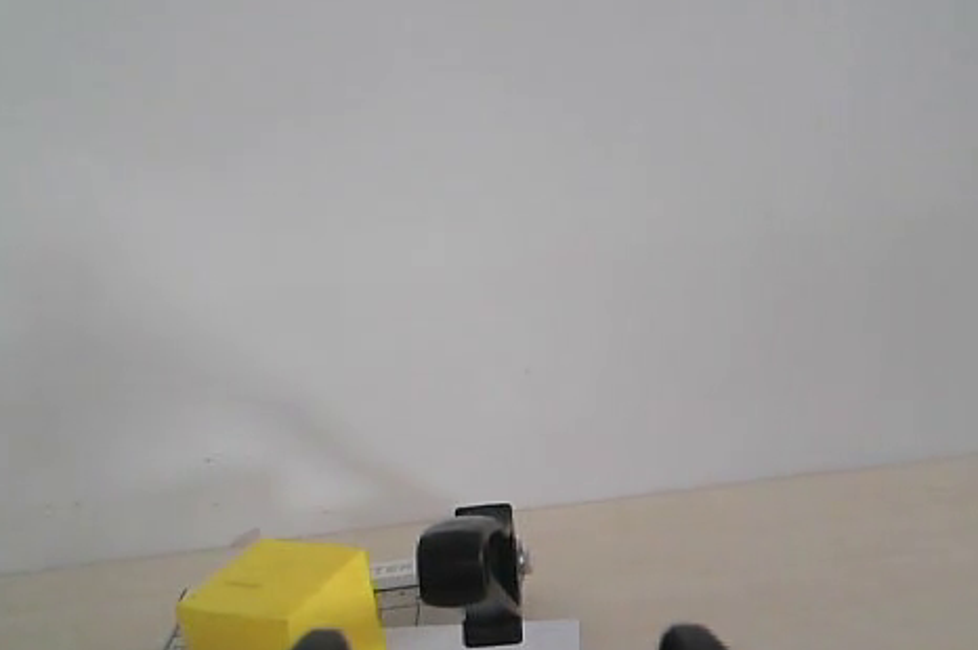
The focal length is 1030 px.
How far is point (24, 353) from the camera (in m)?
0.666
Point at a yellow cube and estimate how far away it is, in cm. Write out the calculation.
Position in the image: (282, 592)
Edge pixels: (184, 644), (374, 598)
Apparent size = sqrt((374 - 184)^2 + (644 - 598)^2) = 195 px
Actual size ≈ 8.4 cm
Distance from the camera = focal length * actual size / apparent size = 1030 * 8.4 / 195 = 44.4 cm
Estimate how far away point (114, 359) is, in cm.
66.8
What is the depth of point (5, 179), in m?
0.620
